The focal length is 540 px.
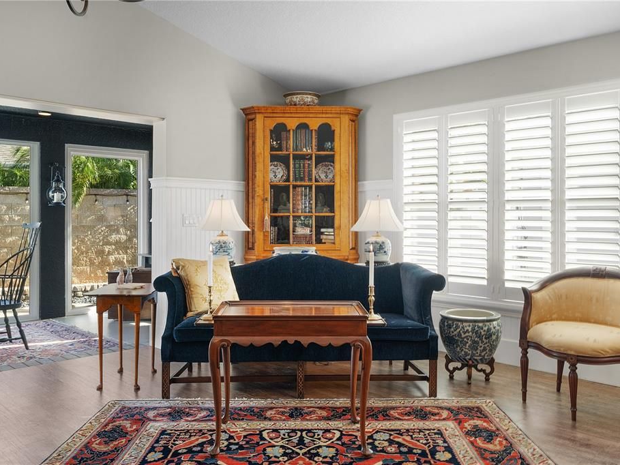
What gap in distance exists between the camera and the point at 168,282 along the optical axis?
3781 mm

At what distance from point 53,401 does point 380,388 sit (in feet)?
7.25

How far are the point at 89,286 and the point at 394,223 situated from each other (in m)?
4.58

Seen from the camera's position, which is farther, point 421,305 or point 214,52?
point 214,52

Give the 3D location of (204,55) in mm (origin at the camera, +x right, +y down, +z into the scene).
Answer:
(-1000, -1684, 5150)

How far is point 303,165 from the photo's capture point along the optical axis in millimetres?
5339

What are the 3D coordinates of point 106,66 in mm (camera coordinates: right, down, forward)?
(-1697, -1382, 4494)

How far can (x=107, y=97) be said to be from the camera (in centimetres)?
449

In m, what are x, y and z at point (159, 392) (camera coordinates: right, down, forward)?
(-1.04, 1.11, 3.75)

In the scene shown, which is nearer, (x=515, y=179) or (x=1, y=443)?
(x=1, y=443)

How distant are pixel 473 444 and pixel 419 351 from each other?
87 centimetres

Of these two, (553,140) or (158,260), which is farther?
(158,260)

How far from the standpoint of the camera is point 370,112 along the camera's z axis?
545 centimetres

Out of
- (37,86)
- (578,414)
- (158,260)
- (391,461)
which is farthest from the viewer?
(158,260)

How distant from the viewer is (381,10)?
13.3ft

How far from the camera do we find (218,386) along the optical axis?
111 inches

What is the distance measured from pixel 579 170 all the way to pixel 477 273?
1150mm

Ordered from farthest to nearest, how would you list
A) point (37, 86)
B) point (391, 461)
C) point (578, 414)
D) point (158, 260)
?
point (158, 260) > point (37, 86) > point (578, 414) > point (391, 461)

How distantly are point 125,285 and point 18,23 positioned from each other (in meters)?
2.09

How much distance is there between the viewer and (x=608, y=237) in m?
3.96

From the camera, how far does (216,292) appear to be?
154 inches

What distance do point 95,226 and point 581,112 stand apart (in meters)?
5.80

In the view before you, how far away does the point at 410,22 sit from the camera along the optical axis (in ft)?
13.6
